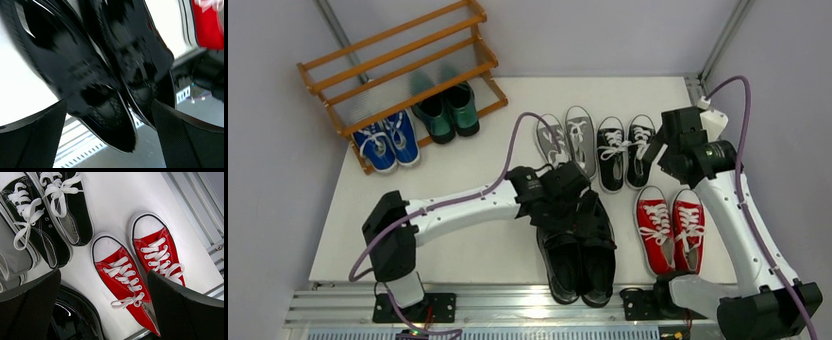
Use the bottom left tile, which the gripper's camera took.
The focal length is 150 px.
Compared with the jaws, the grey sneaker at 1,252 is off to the left.
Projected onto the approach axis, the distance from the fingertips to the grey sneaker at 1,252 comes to 10 cm.
